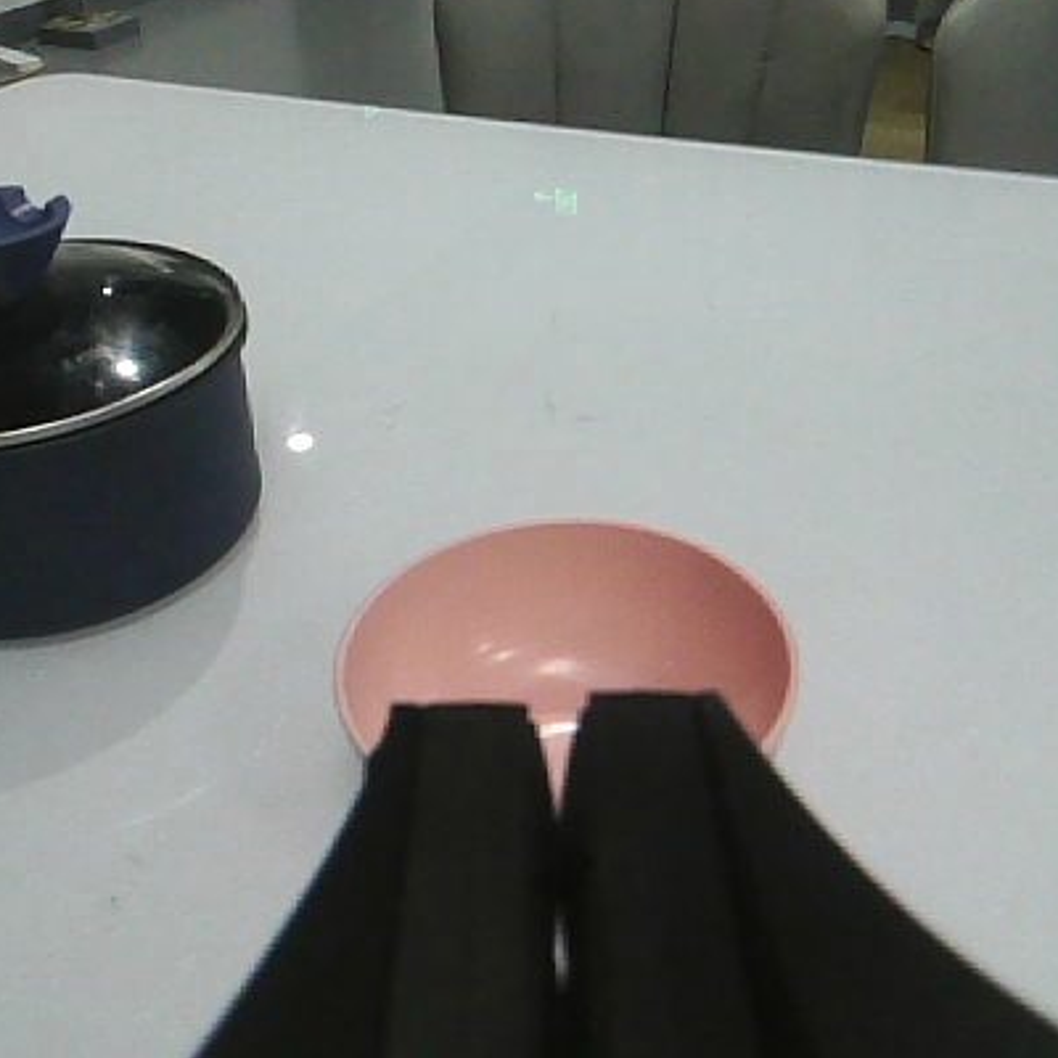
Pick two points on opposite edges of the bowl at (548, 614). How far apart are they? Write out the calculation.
Actual size ~ 13.2 cm
Opposite edges: (339, 653), (794, 653)
Size in the image = 794 - 339 = 455 px
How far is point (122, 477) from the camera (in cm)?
45.8
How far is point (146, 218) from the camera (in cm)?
85.4
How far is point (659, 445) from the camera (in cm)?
58.7
